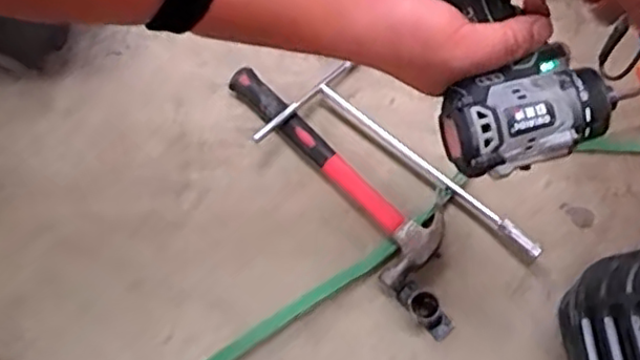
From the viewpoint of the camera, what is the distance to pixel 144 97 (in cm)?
78.0

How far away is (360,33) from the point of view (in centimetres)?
39.1

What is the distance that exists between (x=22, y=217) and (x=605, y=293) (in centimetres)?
58.3

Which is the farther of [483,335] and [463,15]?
[483,335]

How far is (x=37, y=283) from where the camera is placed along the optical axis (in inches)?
27.49

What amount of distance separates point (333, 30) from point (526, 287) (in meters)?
0.37

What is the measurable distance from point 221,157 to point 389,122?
0.18 metres

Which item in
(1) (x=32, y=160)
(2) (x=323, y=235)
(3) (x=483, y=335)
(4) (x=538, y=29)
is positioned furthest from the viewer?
(1) (x=32, y=160)

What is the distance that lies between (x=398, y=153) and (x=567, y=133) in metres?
0.32

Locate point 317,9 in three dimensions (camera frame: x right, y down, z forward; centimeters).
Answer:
(0.0, -9.4, 38.0)

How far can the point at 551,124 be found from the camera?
0.40 m

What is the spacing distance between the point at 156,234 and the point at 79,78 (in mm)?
212

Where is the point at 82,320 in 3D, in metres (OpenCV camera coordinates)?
(-0.222, 0.135, 0.677)

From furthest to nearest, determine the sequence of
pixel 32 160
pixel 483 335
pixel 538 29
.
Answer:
pixel 32 160, pixel 483 335, pixel 538 29

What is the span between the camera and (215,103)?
764 mm

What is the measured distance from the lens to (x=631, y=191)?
668mm

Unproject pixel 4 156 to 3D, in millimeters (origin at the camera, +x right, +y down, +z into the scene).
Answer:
(-331, -23, 784)

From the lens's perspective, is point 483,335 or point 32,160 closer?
point 483,335

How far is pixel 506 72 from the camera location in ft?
1.35

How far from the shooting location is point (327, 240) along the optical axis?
2.254 feet

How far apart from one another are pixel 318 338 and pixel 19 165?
14.77 inches

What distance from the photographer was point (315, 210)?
2.297ft

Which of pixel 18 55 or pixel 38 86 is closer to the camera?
pixel 18 55
